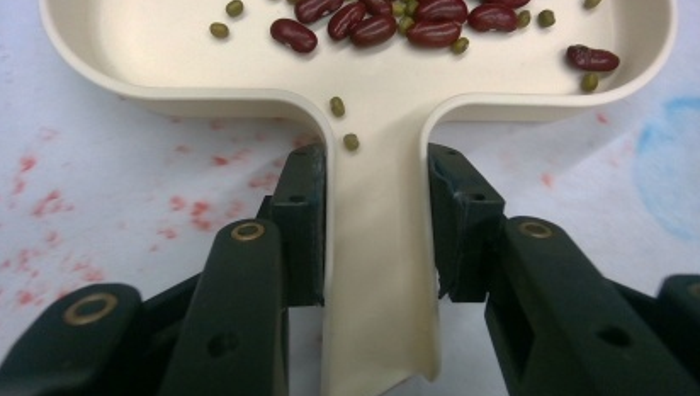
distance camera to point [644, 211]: 11.5 cm
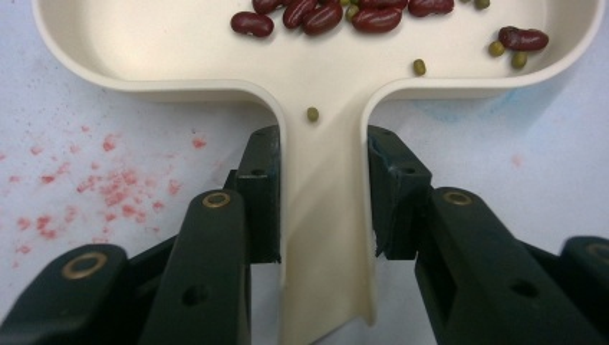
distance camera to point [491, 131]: 11.0 cm
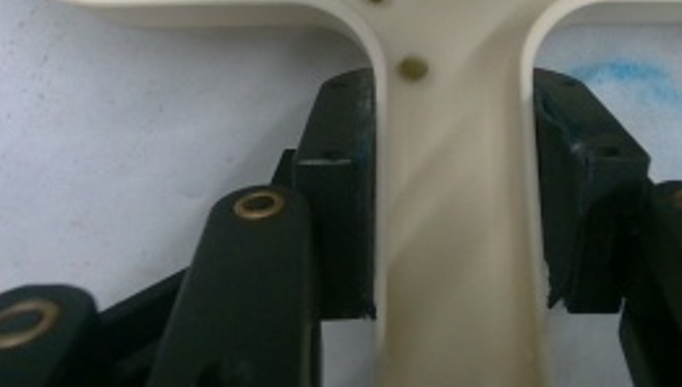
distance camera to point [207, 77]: 11.5 cm
